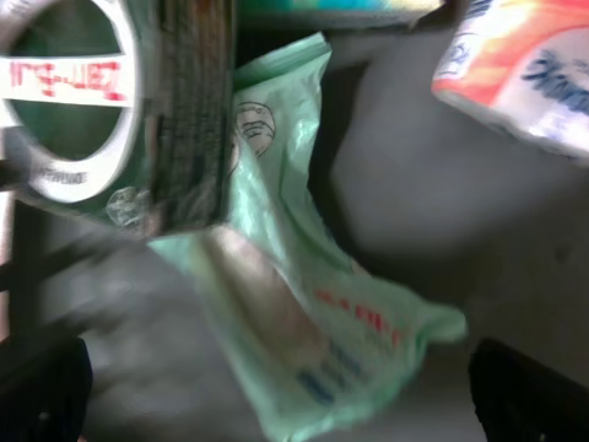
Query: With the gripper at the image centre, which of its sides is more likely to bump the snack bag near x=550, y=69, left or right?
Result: right
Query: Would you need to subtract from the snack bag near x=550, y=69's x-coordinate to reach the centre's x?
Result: yes
